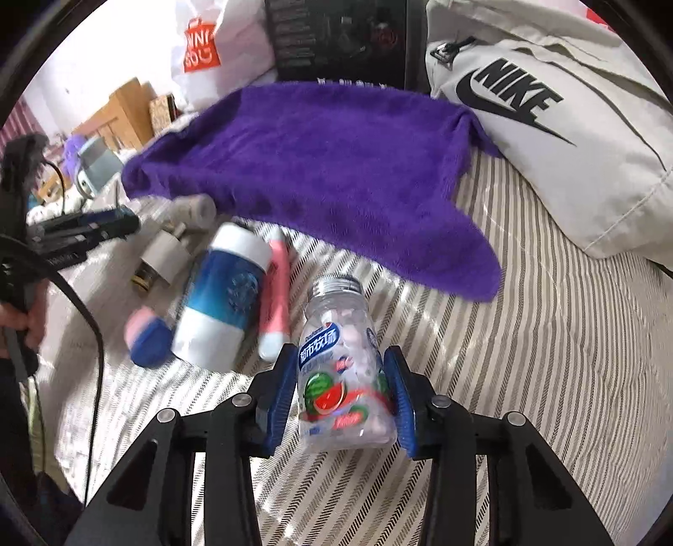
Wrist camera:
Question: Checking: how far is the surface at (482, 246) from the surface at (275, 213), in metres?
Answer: 0.135 m

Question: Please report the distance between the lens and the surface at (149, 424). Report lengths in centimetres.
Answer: 5.5 cm

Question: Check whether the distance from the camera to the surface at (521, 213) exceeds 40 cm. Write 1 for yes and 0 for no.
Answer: 0

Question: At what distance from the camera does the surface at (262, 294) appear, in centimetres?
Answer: 14.3 cm

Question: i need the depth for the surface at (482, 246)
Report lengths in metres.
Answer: 0.132 m

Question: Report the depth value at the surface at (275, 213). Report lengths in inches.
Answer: 6.7 in

